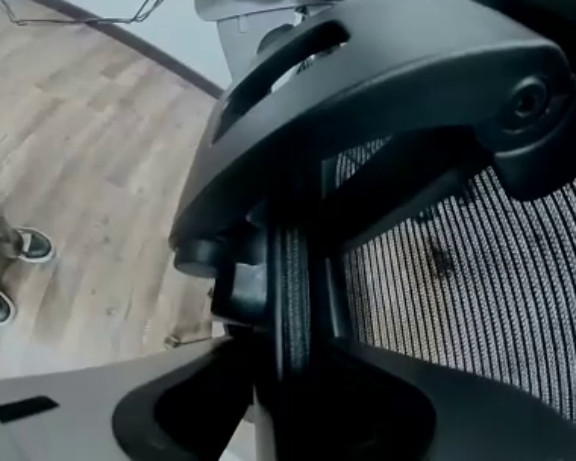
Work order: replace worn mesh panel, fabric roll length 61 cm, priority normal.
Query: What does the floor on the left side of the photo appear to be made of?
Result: Wood or wood-look planks
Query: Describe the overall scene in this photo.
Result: Large dark parts with rounded edges fill the middle of the close-up view, with a ribbed, striped surface behind them on the right. On the left is an open stretch of floor, with part of a person at the edge and a thin dark cable near the top.
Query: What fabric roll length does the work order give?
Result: The work order gives a fabric roll length of 61 cm.
Query: Quick one: the point at (125, 176) nearer the lens than the point at (147, 117)?
Result: Yes.
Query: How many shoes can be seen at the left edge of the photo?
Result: Two shoes can be seen, at least in part.
